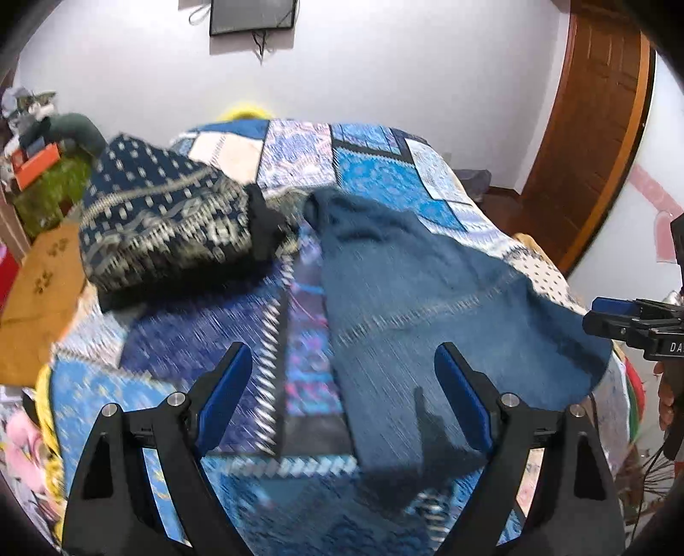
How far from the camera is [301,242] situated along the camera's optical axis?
34.3cm

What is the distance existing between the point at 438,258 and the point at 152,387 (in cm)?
32.4

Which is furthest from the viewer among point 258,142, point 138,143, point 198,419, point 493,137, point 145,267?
point 493,137

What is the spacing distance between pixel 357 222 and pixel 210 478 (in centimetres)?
26.8

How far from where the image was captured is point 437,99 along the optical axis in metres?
1.227

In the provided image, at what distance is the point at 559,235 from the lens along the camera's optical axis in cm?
143.1

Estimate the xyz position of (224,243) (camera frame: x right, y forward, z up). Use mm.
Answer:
(-121, 251, 34)

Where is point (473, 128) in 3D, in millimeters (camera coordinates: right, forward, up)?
(871, 1404, 985)

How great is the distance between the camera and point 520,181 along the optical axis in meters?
1.748

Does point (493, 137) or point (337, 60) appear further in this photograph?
point (493, 137)

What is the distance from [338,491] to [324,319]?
0.519ft

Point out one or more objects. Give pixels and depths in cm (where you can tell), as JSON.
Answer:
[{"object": "door", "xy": [590, 128]}, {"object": "folded dark blue patterned cloth", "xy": [163, 218], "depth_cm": 22.1}, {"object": "patchwork bedspread", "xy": [376, 180], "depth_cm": 56.5}]

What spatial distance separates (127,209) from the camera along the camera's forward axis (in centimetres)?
20.1

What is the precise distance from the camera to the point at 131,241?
0.191 metres

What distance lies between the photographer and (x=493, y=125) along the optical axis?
1.390 m

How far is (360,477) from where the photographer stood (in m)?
0.144

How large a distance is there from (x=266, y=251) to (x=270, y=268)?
0.029 m

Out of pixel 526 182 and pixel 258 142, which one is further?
pixel 526 182
